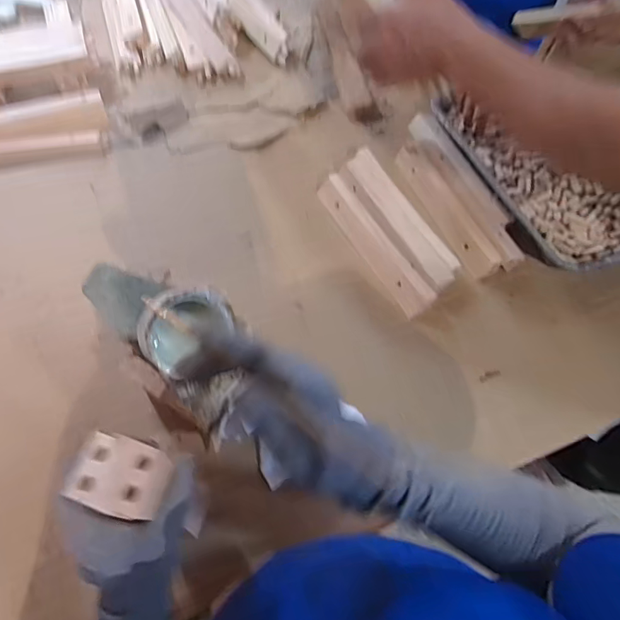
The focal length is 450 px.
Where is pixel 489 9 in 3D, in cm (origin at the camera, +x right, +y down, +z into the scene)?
(35.0, -59.4, 85.4)

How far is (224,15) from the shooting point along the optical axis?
800 millimetres

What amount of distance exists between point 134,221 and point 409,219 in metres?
0.43

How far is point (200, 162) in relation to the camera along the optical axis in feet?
2.41

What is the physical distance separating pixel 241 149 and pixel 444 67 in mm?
381

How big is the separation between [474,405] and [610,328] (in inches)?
9.78

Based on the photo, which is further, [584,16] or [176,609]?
[584,16]

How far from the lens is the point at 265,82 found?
0.81 metres

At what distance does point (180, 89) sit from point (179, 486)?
739 millimetres

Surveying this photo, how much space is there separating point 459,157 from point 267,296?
40.5cm

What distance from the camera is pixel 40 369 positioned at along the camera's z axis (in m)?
0.58

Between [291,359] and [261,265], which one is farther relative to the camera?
[261,265]

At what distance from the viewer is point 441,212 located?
28.44 inches

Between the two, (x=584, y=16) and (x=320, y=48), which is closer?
(x=584, y=16)

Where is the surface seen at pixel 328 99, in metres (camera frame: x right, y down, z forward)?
(0.034, -0.405, 0.822)

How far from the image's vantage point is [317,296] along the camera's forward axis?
66.8cm

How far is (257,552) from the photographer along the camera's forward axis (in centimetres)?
52.9

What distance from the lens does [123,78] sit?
80.3 cm

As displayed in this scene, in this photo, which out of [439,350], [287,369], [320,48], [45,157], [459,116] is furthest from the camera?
[320,48]

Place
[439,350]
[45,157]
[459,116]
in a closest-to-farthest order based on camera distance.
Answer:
[439,350]
[45,157]
[459,116]

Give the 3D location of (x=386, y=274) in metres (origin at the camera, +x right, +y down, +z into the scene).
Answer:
(0.108, -0.056, 0.668)

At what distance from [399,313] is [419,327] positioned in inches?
1.26

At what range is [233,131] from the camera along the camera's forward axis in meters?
0.77
